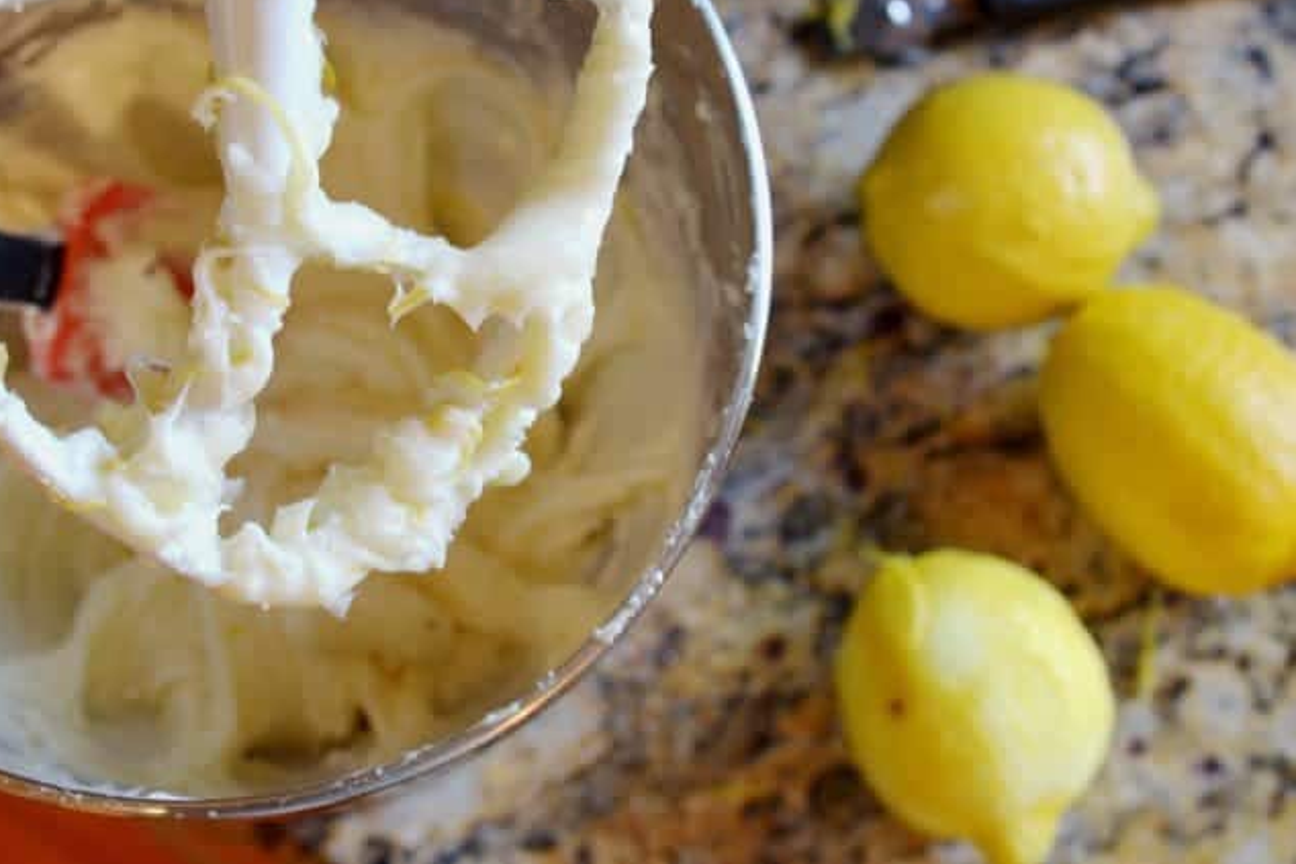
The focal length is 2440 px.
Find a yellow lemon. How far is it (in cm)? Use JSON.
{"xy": [1004, 201], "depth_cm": 61.4}
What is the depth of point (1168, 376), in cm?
60.5
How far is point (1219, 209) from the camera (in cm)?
67.3
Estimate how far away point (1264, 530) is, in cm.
59.9
